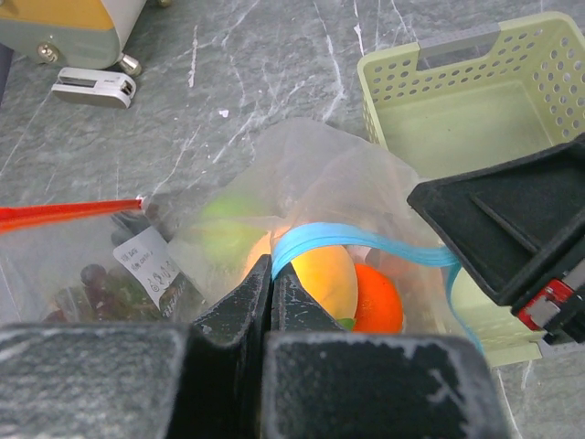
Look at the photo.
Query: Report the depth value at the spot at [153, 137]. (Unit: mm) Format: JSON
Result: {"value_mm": 449}
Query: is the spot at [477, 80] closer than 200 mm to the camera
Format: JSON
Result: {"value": false}
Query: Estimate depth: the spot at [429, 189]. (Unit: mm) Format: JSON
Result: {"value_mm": 186}
